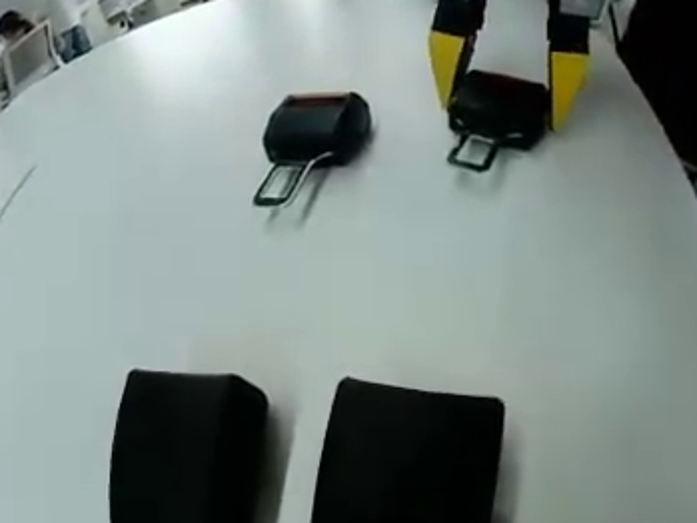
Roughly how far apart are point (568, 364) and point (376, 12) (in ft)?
1.248

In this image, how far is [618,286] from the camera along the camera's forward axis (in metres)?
0.153

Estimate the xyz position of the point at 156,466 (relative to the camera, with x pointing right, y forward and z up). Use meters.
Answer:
(-0.062, 0.111, -0.060)

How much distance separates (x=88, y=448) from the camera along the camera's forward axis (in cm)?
15.1

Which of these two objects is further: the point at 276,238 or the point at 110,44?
the point at 110,44

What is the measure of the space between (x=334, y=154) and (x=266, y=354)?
0.111 meters

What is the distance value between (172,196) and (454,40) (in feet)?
0.601

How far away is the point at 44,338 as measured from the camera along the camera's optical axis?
196 millimetres

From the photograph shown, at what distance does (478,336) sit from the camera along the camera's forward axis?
151 mm

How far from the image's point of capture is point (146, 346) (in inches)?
6.96

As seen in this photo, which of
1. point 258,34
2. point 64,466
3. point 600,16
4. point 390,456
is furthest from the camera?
point 258,34

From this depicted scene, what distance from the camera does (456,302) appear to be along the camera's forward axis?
0.162m

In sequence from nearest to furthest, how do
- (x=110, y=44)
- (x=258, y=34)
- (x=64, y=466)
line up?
(x=64, y=466) → (x=258, y=34) → (x=110, y=44)

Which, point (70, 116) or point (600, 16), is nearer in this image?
point (600, 16)

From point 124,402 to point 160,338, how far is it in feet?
0.180

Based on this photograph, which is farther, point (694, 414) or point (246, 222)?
point (246, 222)

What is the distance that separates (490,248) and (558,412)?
7.6 cm

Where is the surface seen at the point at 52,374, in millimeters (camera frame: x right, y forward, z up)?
(-159, 180, -50)

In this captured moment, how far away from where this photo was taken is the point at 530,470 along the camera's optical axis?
4.64 inches

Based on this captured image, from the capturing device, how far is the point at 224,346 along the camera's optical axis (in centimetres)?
16.9

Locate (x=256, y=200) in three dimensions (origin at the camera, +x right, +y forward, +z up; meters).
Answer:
(-0.047, 0.211, 0.032)

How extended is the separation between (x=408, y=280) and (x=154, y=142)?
0.229m

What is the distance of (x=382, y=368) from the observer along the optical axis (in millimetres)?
150
